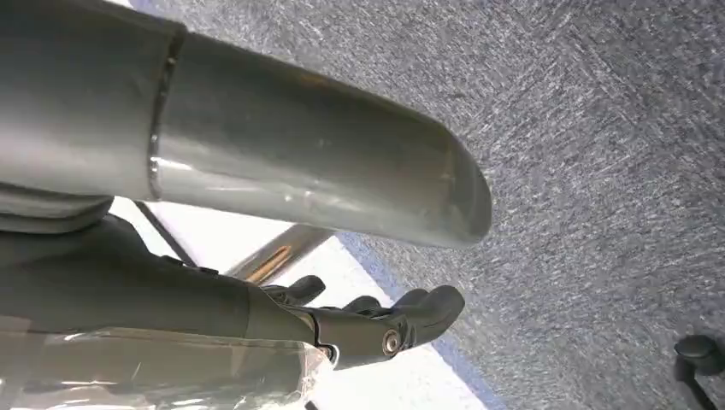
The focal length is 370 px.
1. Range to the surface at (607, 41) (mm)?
497 mm.
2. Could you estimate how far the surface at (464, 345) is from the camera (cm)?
It's 108.4 cm away.
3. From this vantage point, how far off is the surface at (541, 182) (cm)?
I'd say 66.7 cm.
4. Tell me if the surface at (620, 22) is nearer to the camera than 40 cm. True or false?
false
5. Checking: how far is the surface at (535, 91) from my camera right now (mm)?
Somewhere near 590 mm.
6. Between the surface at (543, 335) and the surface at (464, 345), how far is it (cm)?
I'd say 27.5 cm.
